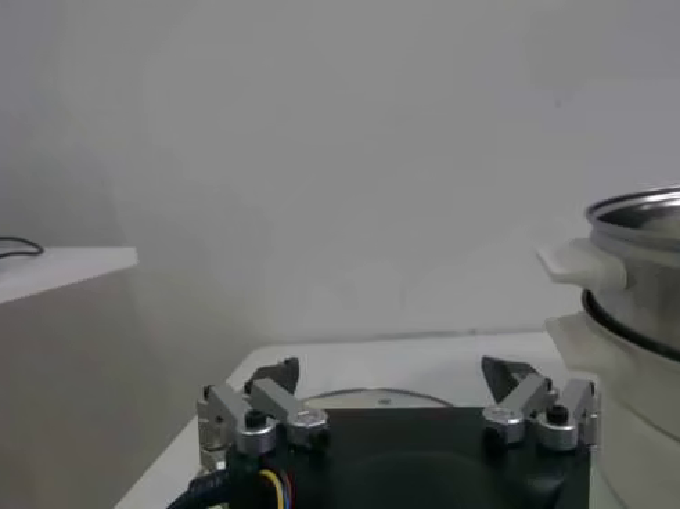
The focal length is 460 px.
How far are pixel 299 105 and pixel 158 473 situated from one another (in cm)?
49.8

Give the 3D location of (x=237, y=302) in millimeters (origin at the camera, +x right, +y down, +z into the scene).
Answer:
(-165, 78, 752)

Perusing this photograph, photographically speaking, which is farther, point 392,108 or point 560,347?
point 392,108

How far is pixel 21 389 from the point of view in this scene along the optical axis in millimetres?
867

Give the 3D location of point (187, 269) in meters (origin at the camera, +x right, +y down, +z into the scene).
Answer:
(-0.246, 0.024, 0.755)

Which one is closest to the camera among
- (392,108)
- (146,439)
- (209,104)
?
(392,108)

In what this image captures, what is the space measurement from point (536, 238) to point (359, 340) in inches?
12.20

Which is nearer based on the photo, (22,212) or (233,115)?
(233,115)

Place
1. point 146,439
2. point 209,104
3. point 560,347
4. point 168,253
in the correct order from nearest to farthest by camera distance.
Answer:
point 560,347 → point 209,104 → point 168,253 → point 146,439

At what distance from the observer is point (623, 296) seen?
0.279 meters

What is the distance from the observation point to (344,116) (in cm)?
66.1

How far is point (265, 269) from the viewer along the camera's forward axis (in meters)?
0.731

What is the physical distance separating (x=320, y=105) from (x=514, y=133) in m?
0.277

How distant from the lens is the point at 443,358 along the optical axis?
24.25 inches

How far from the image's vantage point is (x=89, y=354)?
82.4 cm

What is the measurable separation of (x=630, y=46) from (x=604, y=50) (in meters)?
0.033

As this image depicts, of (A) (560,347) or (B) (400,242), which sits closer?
(A) (560,347)

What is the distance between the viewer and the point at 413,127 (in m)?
0.647

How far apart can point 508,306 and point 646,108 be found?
0.325m

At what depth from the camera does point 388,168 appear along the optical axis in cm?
66.4

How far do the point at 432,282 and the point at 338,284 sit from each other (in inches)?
5.71

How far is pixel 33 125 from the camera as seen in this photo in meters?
0.750

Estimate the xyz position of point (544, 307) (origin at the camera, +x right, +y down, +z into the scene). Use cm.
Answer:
(30.6, 7.9, 66.3)
